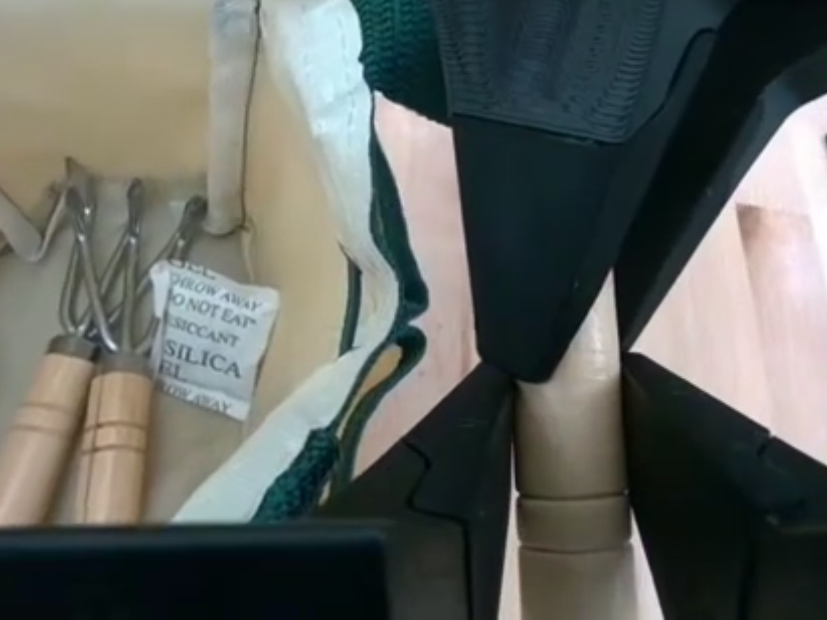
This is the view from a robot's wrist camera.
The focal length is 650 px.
the small white packet seen at (x=216, y=311) width (real) (cm) ... 3.6
distance from camera to the wooden handle seen at (x=41, y=431) (cm) ... 20.0
